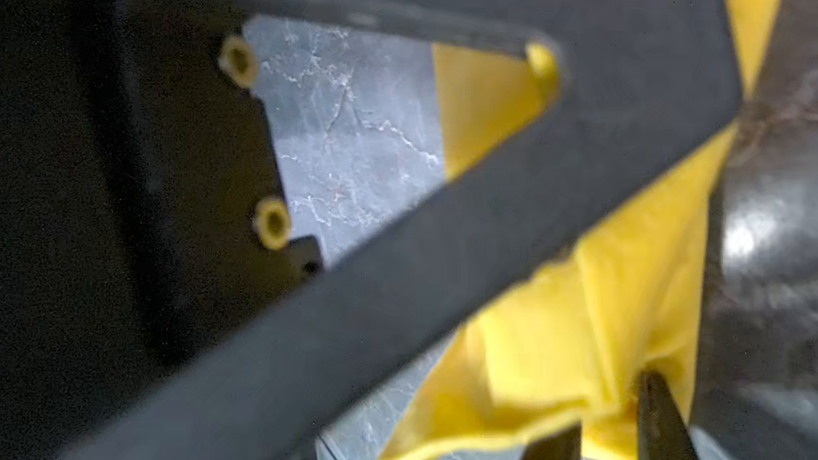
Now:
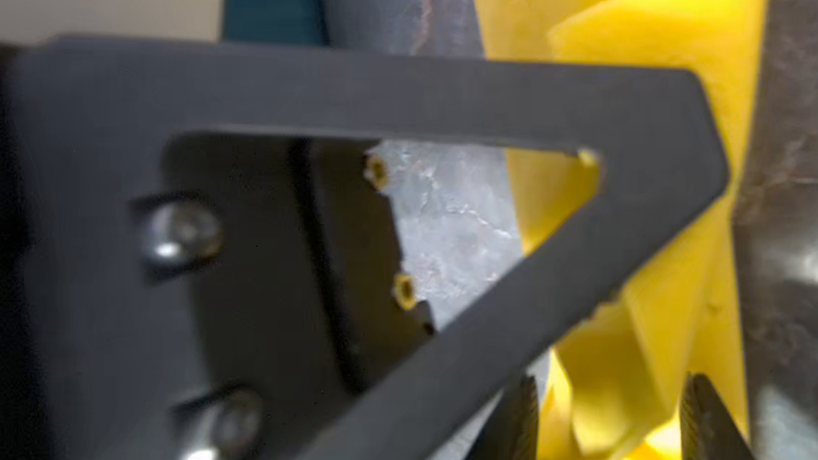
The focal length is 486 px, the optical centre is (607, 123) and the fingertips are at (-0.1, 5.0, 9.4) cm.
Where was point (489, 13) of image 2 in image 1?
out of view
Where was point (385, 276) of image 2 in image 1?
[243, 204]
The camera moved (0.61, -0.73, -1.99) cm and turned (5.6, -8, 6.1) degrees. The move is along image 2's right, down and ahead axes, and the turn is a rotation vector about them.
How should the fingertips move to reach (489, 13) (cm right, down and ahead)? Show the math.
Same point in image 1: out of view, so can't triangulate
Depth: about 9.7 cm
Right of the camera = (x - centre x) * depth / focal length = (489 - 607) * 9.7 / 486 = -2.4 cm
Down from the camera = (y - centre y) * depth / focal length = (13 - 123) * 9.7 / 486 = -2.2 cm
From the fingertips = (right, down, depth) - fingertips = (-2.4, -2.2, 9.7) - (-0.1, 5.0, 9.4) = (-2.3, -7.2, 0.3) cm
Would closing now pinch that exact spot? no
